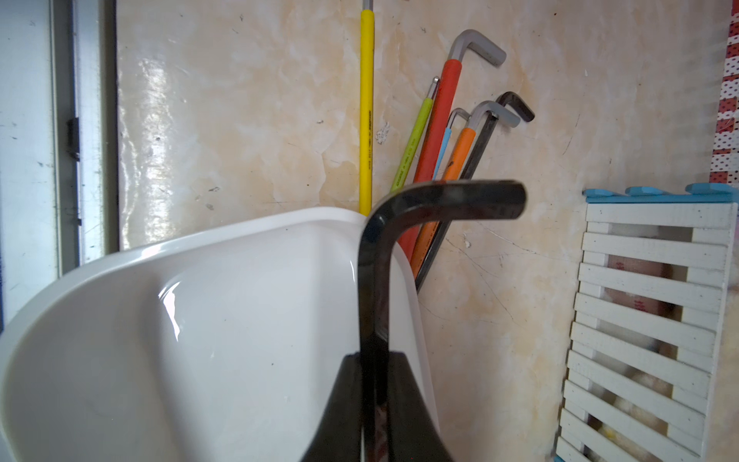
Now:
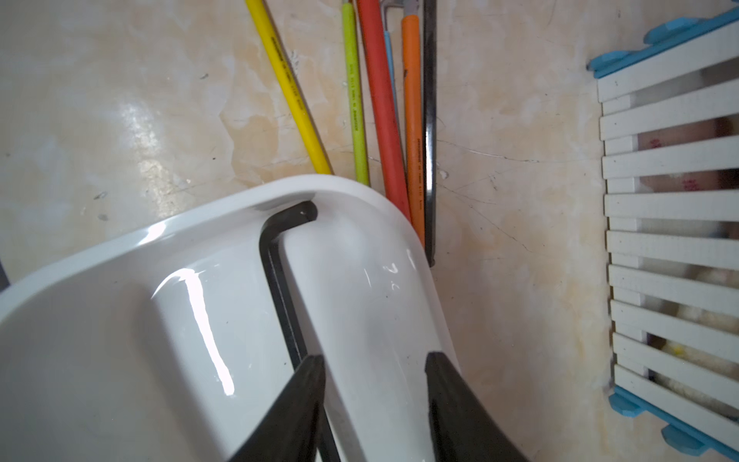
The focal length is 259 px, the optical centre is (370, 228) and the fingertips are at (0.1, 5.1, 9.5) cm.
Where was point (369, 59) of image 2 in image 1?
[426, 143]
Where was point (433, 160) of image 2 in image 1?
[462, 231]
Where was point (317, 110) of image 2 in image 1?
[391, 170]
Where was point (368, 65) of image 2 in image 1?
[424, 147]
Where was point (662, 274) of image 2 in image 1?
[608, 368]
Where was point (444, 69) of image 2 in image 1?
[486, 166]
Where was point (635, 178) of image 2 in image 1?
[601, 287]
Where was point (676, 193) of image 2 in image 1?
[628, 308]
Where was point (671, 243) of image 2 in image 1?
[618, 345]
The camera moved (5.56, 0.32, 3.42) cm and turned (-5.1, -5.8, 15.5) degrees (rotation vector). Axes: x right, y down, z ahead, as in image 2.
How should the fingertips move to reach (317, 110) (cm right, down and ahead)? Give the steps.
Match in image 1: (391, 170)
Lens distortion: small
Corrected for the turn = (391, 170) rotated by (5.1, 5.8, -15.5) degrees = (398, 137)
Shift in x = 398 - 317 = 81 px
Pixels from centre = 398 - 370 = 28 px
Depth = (focal length * move right - pixels from centre * move ahead) / shift = (259 * 5.56 - 28 * 3.42) / 81 = (1440.04 - 95.76) / 81 = 1344.28 / 81 = 16.6 cm
Right of the camera ~ -3.4 cm
Down from the camera ~ -7.0 cm
Offset = (right, down, depth) - fingertips = (-3.4, -7.0, 16.6) - (0.1, 5.1, 9.5) = (-3.5, -12.1, 7.1) cm
Between the fingers? no
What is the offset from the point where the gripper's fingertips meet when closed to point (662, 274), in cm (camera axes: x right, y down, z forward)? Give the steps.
Match in image 1: (608, 368)
Lens distortion: small, but non-square pixels can throw off triangulation
Estimated depth ~ 21.1 cm
Right of the camera ~ 23.9 cm
Down from the camera ~ 3.5 cm
Offset = (right, down, depth) - fingertips = (23.9, 3.5, 21.1) - (0.1, 5.1, 9.5) = (23.8, -1.6, 11.6) cm
Between the fingers? no
